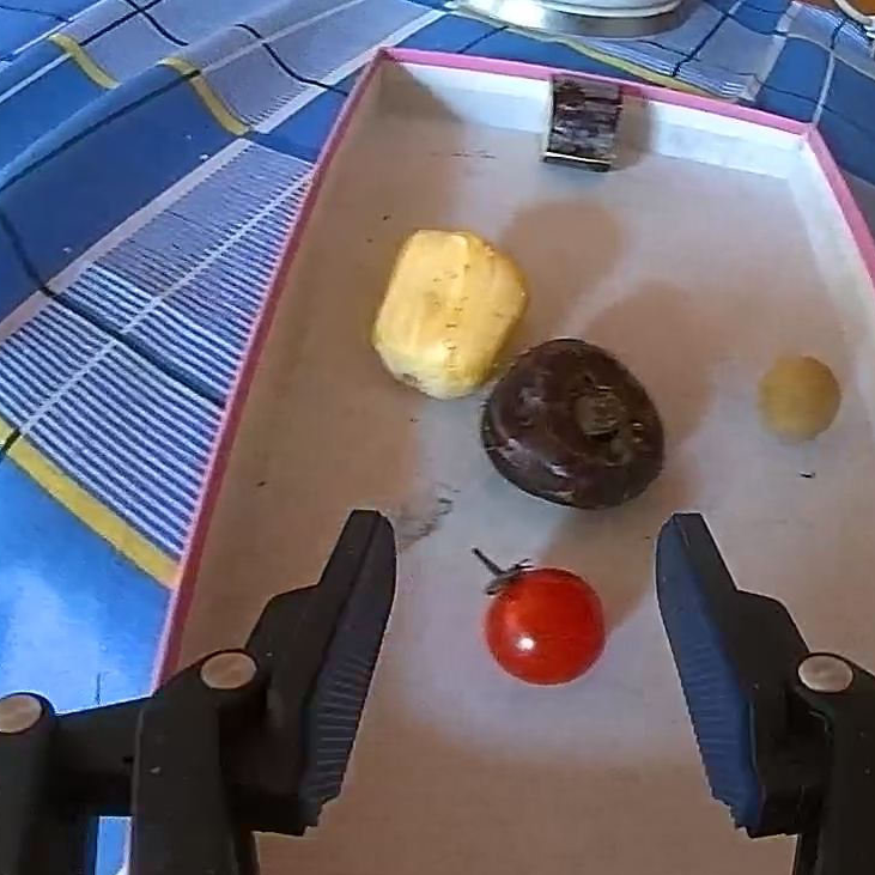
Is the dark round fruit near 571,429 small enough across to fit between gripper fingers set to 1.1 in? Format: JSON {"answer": false}
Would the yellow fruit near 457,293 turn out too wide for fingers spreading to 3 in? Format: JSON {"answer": false}
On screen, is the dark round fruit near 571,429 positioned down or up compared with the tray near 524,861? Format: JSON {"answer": "up"}
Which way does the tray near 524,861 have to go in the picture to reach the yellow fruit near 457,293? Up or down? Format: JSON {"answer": "up"}
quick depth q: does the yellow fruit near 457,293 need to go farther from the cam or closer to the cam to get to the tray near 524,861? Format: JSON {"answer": "closer"}
